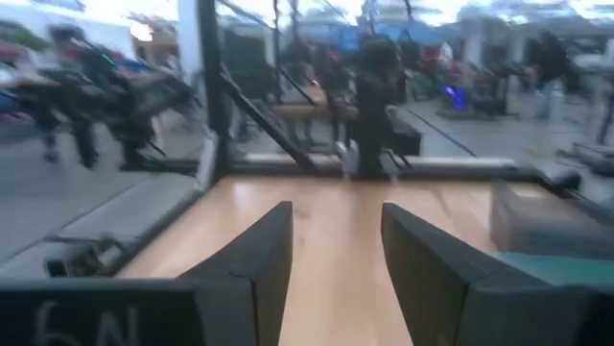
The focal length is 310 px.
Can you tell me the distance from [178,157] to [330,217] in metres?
0.477

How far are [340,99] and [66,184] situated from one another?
11.511 ft

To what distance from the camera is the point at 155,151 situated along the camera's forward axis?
85.4 cm

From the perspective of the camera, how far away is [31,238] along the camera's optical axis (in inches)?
81.65

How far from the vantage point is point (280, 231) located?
0.084 metres

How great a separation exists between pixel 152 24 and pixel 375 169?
4447 mm

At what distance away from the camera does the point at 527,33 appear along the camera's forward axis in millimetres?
4408

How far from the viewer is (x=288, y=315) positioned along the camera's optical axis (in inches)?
13.14

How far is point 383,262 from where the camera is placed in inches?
16.60

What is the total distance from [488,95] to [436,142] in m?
1.753

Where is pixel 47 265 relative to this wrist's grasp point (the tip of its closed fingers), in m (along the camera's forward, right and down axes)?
(0.234, -0.298, 0.088)

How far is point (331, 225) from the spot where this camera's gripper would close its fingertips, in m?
0.423

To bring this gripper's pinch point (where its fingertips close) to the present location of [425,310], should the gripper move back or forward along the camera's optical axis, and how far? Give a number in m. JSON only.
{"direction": "back", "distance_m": 0.034}

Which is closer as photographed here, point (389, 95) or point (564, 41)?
point (389, 95)

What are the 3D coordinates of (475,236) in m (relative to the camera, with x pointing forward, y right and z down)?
(0.478, 0.262, 0.103)

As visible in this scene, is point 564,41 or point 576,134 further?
point 564,41

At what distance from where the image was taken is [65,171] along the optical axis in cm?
341.2

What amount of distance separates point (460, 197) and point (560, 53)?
511.6 centimetres

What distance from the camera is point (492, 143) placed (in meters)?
3.750

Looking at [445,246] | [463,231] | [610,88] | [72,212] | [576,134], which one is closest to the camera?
[445,246]

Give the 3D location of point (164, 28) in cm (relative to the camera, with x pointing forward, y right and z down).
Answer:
(413.2, -188.7, -189.2)

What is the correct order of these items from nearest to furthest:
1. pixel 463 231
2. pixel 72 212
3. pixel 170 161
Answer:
pixel 463 231
pixel 170 161
pixel 72 212

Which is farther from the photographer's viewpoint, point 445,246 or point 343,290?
point 343,290

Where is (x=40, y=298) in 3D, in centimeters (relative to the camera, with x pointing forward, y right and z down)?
(3.5, -3.0, 1.4)

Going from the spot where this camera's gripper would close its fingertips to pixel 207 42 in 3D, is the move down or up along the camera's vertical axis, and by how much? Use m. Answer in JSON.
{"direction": "up", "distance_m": 0.295}

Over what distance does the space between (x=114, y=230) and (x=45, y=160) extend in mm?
2503

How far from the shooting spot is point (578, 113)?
424.3cm
